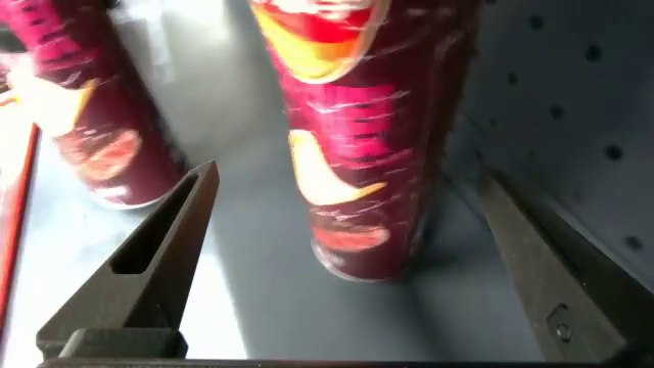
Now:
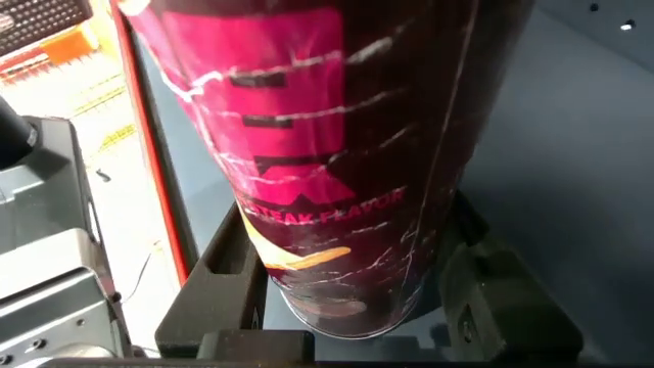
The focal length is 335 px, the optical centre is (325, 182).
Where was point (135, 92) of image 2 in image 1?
[19, 183]
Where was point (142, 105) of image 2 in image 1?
[19, 198]
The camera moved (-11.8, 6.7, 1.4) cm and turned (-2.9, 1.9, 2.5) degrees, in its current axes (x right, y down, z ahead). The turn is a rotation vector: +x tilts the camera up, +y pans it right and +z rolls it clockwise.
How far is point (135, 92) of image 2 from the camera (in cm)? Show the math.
In image 1: (19, 183)
Lens distortion: small
Without the rotation = (19, 183) rotated by (2.9, -1.9, -2.5) degrees = (-2, 180)
Disparity in x = -2 - 135 = -137 px
Pixels from centre = -2 - 325 = -327 px
Depth = (focal length * move right - pixels from centre * move ahead) / disparity = (335 * (-11.8) - (-327) * 1.4) / (-137) = (-3953 - (-457.8)) / (-137) = -3495.2 / (-137) = 25.5 cm
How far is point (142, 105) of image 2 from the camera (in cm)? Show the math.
In image 1: (19, 198)
Lens distortion: small
Without the rotation = (19, 198) rotated by (2.9, -1.9, -2.5) degrees = (-1, 195)
Disparity in x = -1 - 142 = -143 px
Pixels from centre = -1 - 325 = -326 px
Depth = (focal length * move right - pixels from centre * move ahead) / disparity = (335 * (-11.8) - (-326) * 1.4) / (-143) = (-3953 - (-456.4)) / (-143) = -3496.6 / (-143) = 24.5 cm
